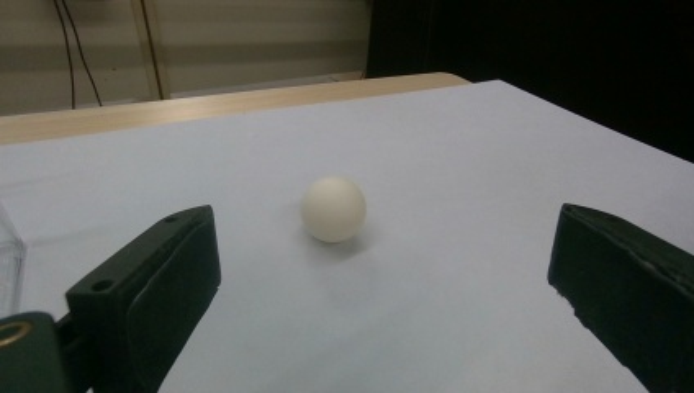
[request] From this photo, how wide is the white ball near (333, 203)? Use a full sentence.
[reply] The true width of the white ball near (333, 203) is 3.7 cm.
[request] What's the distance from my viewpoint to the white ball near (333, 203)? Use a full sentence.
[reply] Along the camera's viewing axis, the white ball near (333, 203) is 20.1 cm out.
